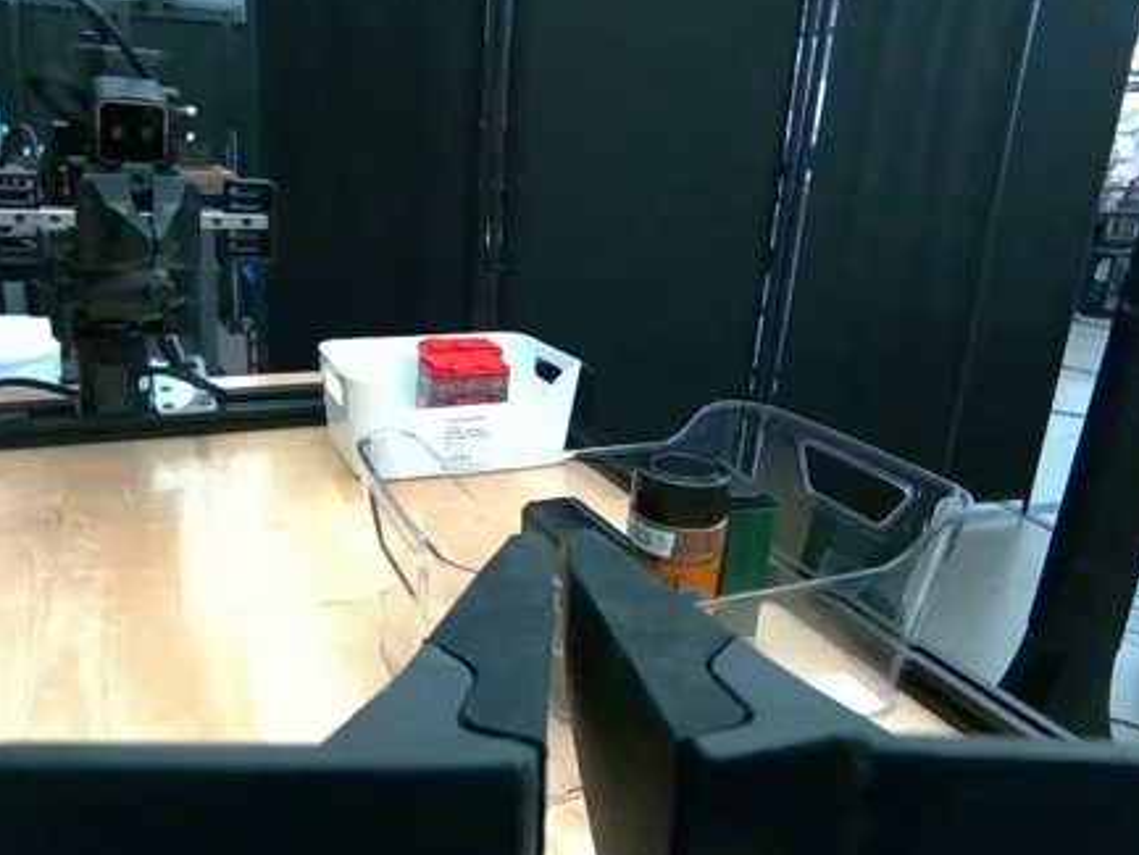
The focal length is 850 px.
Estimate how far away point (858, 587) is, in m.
0.374
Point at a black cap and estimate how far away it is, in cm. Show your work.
Position in the image: (682, 480)
Opposite edges: (635, 483), (726, 496)
Size in the image = sqrt((726 - 635)**2 + (496 - 483)**2) = 92 px
True size ~ 4.0 cm
Distance from the camera = focal length * true size / size in the image = 850 * 4.0 / 92 = 37.0 cm
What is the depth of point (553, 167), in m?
1.450
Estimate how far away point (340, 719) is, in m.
0.382
